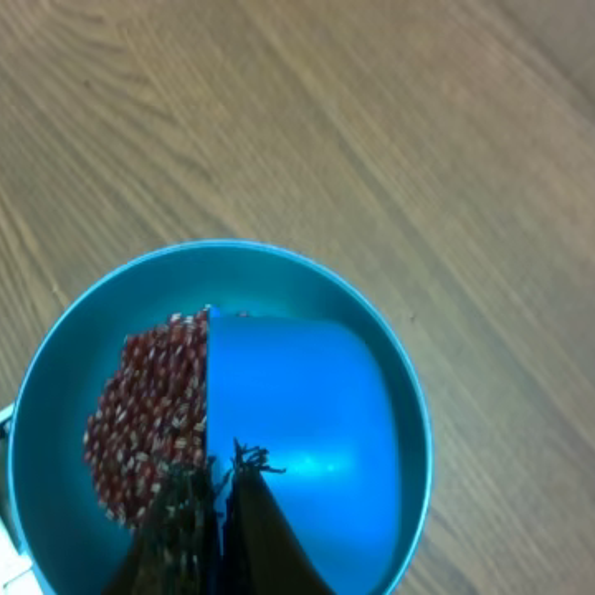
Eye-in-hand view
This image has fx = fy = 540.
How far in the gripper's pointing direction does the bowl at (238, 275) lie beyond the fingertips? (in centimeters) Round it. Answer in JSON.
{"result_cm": 16}
